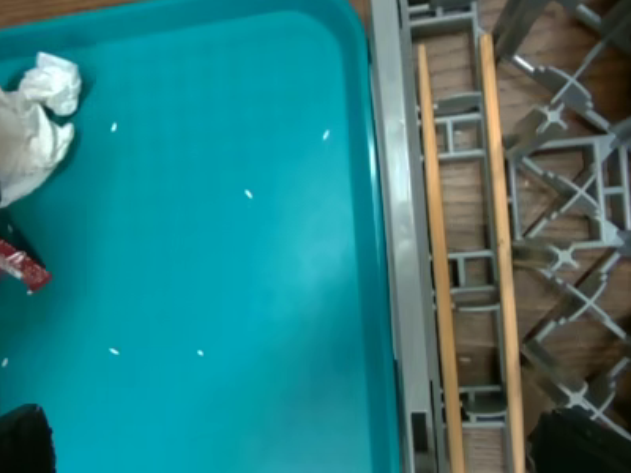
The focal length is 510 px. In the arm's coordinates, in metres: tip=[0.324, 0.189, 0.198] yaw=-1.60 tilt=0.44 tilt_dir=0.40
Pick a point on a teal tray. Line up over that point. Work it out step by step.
Teal tray: at (201, 221)
Where the gripper would land: (362, 301)
Gap right in the picture ~ -0.097 m
Gap up in the picture ~ 0.045 m
Picture right, in the arm's axes = (cos(yaw), sin(yaw)) = (cos(-1.60), sin(-1.60)) = (-0.029, -1.000)
Picture up, in the arm's axes = (-sin(yaw), cos(yaw)) = (1.000, -0.029)
Move = gap right * picture right + gap up * picture up = -0.097 * (-0.029, -1.000) + 0.045 * (1.000, -0.029) = (0.048, 0.096) m
New position = tip + move = (0.324, 0.189) + (0.048, 0.096) = (0.372, 0.285) m
Distance to move = sqrt(0.048**2 + 0.096**2) = 0.107 m
Lined up already (within 0.02 m)? 0.107 >= 0.02, so no
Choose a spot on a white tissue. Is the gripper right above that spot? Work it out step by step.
White tissue: at (22, 142)
Where the gripper would land: (362, 301)
Gap right in the picture ~ -0.202 m
Gap up in the picture ~ 0.091 m
Picture right, in the arm's axes = (cos(yaw), sin(yaw)) = (cos(-1.60), sin(-1.60)) = (-0.029, -1.000)
Picture up, in the arm's axes = (-sin(yaw), cos(yaw)) = (1.000, -0.029)
Move = gap right * picture right + gap up * picture up = -0.202 * (-0.029, -1.000) + 0.091 * (1.000, -0.029) = (0.097, 0.199) m
New position = tip + move = (0.324, 0.189) + (0.097, 0.199) = (0.421, 0.388) m
Distance to move = sqrt(0.097**2 + 0.199**2) = 0.221 m
Lined up (within 0.02 m)? 0.221 >= 0.02, so no
